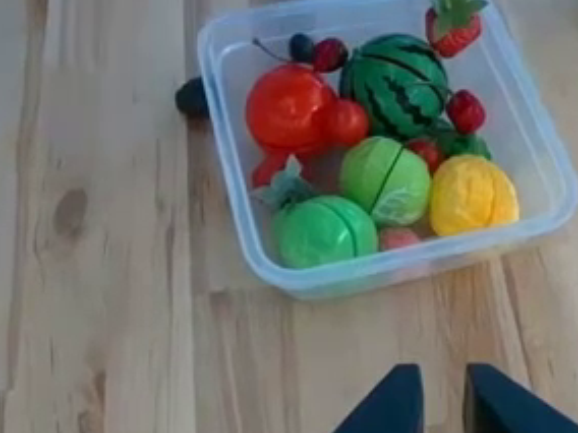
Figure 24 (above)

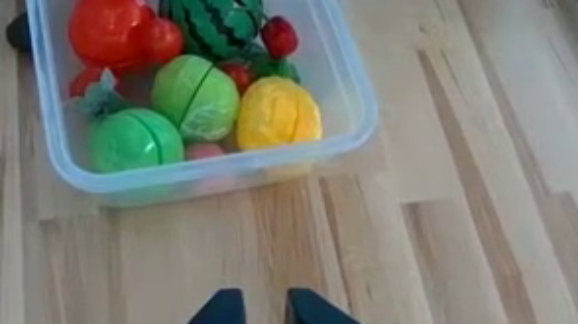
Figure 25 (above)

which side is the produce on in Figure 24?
right

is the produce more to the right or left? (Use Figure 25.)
left

